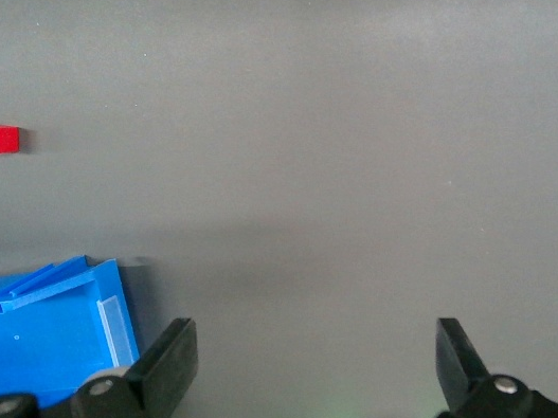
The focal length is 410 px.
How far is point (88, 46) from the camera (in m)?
0.553
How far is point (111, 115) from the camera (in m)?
0.573
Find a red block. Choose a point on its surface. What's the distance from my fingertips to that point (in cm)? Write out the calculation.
Where the fingertips would meet: pixel (308, 338), depth ≈ 16.4 cm
Red block: pixel (6, 134), depth ≈ 56.5 cm
Forward = object depth - fingertip depth = 56.5 - 16.4 = 40.1 cm
Right of the fingertips ≈ -44.7 cm
Down from the fingertips ≈ -13.5 cm
Distance = √(forward² + right² + down²) = √(40.1² + (-44.7)² + (-13.5)²) = 61.5 cm
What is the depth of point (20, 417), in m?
0.094
